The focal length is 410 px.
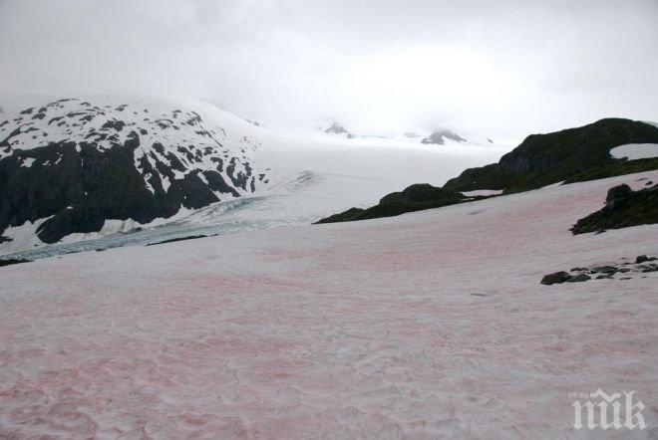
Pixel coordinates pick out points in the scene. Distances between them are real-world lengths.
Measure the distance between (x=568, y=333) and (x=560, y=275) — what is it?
17.2 ft

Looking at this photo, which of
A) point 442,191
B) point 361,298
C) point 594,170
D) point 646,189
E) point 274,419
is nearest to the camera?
point 274,419

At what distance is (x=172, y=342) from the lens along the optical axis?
377 inches

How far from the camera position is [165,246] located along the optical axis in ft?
121

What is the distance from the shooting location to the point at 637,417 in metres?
4.84

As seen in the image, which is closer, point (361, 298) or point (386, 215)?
point (361, 298)

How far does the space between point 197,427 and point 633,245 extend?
15623 millimetres

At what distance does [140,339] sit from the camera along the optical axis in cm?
995

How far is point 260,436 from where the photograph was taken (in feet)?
17.3

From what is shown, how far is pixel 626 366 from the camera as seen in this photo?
609 cm

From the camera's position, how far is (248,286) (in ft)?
54.6

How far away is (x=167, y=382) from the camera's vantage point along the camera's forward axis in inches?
287

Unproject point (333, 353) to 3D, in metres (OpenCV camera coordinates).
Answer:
(0.09, 2.63, 8.05)

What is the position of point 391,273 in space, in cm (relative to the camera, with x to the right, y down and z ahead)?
(284, 243, 1875)

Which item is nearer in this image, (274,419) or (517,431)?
(517,431)

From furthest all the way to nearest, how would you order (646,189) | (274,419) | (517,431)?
(646,189) → (274,419) → (517,431)

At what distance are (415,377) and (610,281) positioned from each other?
24.7 feet

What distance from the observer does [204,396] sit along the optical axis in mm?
6570

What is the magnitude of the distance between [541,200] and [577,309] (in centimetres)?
2755

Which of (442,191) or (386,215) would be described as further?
(442,191)

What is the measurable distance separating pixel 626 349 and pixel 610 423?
2.41 m

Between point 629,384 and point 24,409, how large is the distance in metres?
9.02

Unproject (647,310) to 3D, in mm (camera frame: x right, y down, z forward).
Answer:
(6322, 1791, 8164)
